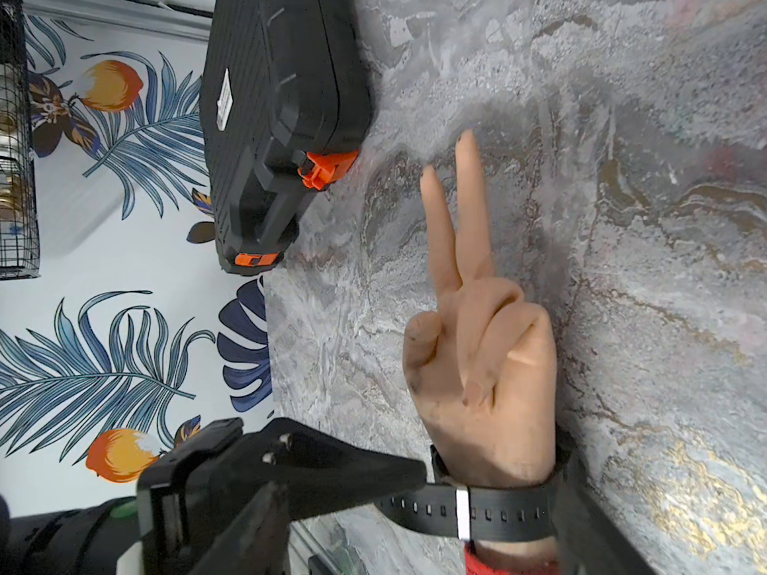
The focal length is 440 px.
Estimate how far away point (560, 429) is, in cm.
23.5
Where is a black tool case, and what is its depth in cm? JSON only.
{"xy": [286, 104], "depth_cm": 34.5}
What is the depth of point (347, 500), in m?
0.184
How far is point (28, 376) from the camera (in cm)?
60.3
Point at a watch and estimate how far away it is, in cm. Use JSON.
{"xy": [441, 509], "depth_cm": 20.1}
